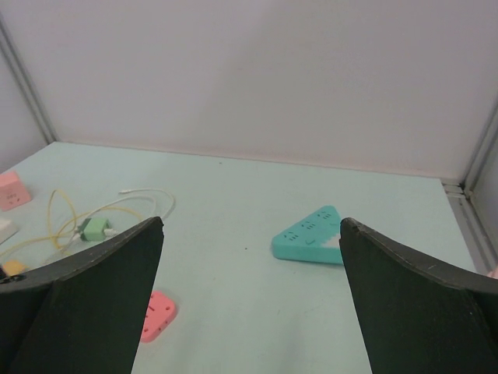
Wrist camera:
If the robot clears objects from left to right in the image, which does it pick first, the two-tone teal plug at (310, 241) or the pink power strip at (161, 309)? The pink power strip.
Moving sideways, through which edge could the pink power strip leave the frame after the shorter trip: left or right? Left.
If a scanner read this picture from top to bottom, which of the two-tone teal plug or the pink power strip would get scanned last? The pink power strip.
